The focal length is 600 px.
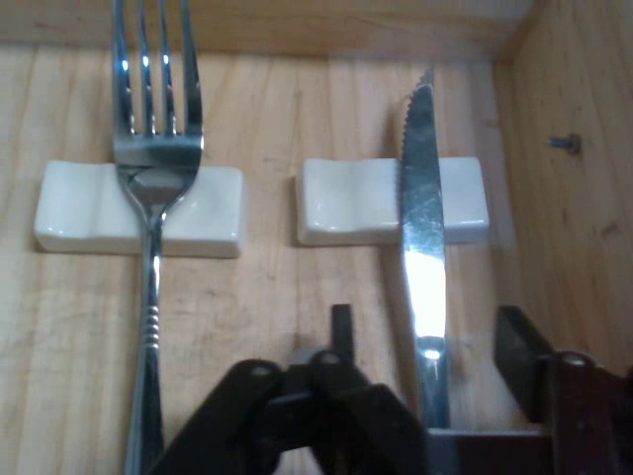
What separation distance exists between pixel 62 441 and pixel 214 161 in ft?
0.40

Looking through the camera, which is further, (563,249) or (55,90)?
(55,90)

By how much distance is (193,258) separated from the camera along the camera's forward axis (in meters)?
0.24

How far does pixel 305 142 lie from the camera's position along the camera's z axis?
0.858 ft

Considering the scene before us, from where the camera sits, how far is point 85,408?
0.21 metres

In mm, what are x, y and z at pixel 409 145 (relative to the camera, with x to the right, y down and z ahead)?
(38, -37, 247)

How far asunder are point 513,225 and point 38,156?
0.20m

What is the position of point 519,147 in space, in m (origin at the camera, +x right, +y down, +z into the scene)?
(0.088, -0.039, 0.262)

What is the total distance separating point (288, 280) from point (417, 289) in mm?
51

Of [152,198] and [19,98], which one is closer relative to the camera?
[152,198]

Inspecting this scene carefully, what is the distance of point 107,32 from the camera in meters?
0.26

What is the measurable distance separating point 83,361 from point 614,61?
0.21m

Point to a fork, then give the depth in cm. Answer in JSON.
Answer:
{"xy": [153, 197], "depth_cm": 22.4}

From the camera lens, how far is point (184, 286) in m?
0.23

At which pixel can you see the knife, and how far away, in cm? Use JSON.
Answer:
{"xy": [423, 227], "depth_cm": 23.4}

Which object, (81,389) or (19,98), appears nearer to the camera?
(81,389)

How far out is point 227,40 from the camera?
26.7cm

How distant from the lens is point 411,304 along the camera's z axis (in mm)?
229

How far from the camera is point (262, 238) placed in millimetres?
243
